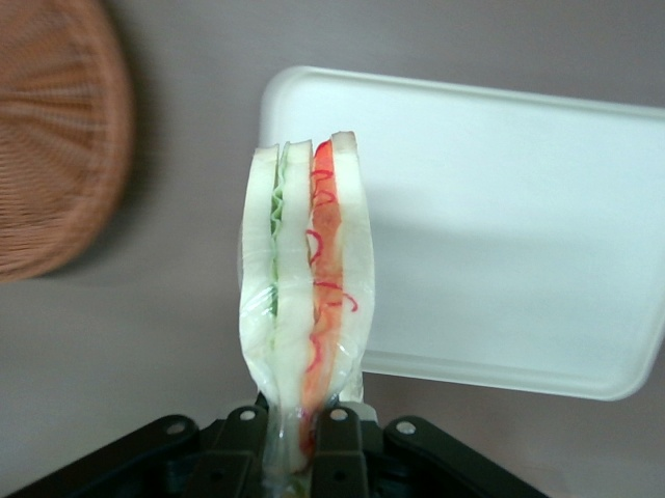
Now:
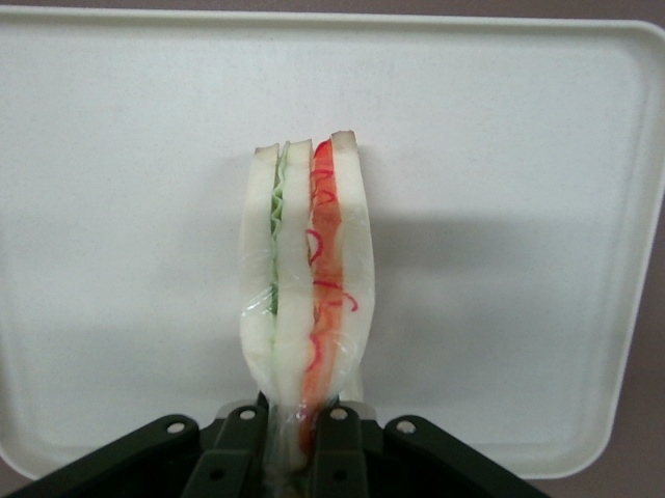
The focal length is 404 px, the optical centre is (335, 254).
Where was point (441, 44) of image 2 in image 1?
[586, 116]
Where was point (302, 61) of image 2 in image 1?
[499, 117]
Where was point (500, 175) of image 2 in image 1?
[607, 200]
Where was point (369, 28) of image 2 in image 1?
[544, 102]
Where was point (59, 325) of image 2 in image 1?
hidden
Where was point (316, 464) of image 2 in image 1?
on the gripper
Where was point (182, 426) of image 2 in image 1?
on the gripper
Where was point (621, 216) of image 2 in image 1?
out of view
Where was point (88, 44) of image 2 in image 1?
[373, 92]
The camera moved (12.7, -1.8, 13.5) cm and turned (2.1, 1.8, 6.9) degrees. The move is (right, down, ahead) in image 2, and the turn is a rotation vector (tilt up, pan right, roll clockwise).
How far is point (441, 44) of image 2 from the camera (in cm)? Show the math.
In image 1: (586, 116)
Lens distortion: small
Corrected for the turn = (586, 116) rotated by (-2.1, -1.8, -6.9) degrees = (549, 107)
Parallax in x = 549 - 441 = 108 px
Pixels from centre = 549 - 335 = 214 px
Depth = (focal length × move right - pixels from centre × move ahead) / parallax = (404 × 12.7 - 214 × 13.5) / 108 = (5130.8 - 2889) / 108 = 2241.8 / 108 = 20.8 cm
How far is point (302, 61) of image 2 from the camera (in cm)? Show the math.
In image 1: (499, 117)
Lens distortion: small
Corrected for the turn = (499, 117) rotated by (-2.1, -1.8, -6.9) degrees = (466, 117)
Parallax in x = 466 - 302 = 164 px
Pixels from centre = 466 - 335 = 131 px
Depth = (focal length × move right - pixels from centre × move ahead) / parallax = (404 × 12.7 - 131 × 13.5) / 164 = (5130.8 - 1768.5) / 164 = 3362.3 / 164 = 20.5 cm
